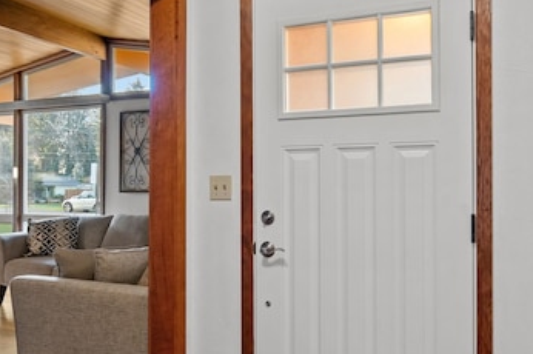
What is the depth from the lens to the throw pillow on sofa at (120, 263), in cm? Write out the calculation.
Opposite edges: (94, 266), (147, 266)
True span across the line of sight ~ 27.6 cm
Span in the image = 147 - 94 = 53 px
Focal length ~ 520 px
Depth = focal length * true span / span in the image = 520 * 27.6 / 53 = 270.8 cm
